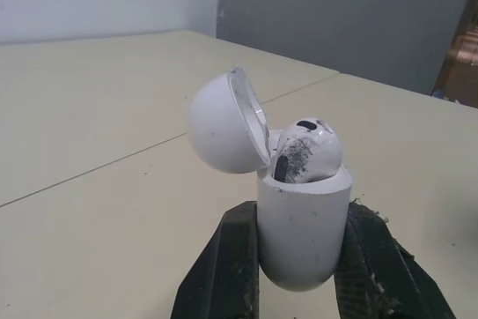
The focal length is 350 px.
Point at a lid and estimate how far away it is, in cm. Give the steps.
Position in the image: (227, 129)
Endpoints: (207, 83), (247, 172)
Size in pixels = sqrt((247 - 207)^2 + (172 - 83)^2) = 98 px
Actual size ≈ 2.0 cm
Distance = focal length * actual size / size in pixels = 350 * 2.0 / 98 = 7.1 cm
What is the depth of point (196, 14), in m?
0.84
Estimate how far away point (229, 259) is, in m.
0.07
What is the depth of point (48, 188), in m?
0.24
